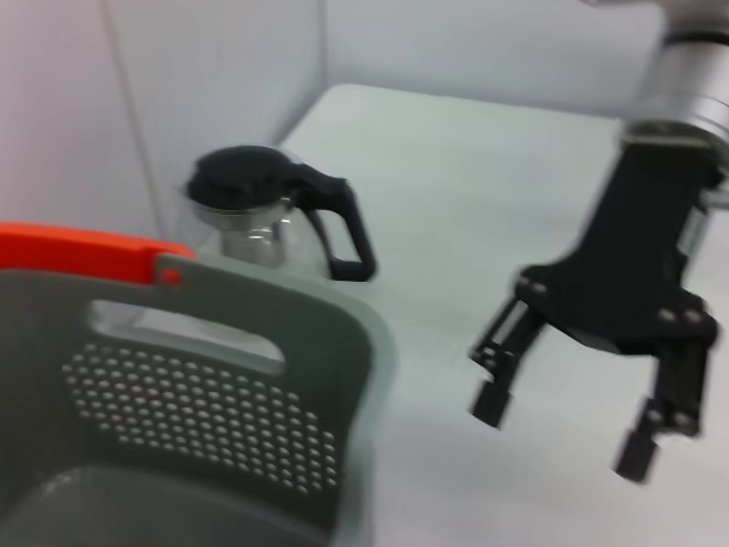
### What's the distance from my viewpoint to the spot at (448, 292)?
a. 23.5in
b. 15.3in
a. 23.5in

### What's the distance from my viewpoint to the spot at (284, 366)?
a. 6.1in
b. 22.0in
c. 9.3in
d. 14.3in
d. 14.3in

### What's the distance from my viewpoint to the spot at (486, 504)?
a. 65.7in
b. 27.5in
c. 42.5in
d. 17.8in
d. 17.8in

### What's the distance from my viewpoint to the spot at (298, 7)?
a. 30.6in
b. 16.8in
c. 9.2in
a. 30.6in

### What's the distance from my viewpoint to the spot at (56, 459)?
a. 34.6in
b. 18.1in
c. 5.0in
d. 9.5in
b. 18.1in

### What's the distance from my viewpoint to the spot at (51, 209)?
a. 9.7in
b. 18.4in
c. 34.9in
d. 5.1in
b. 18.4in

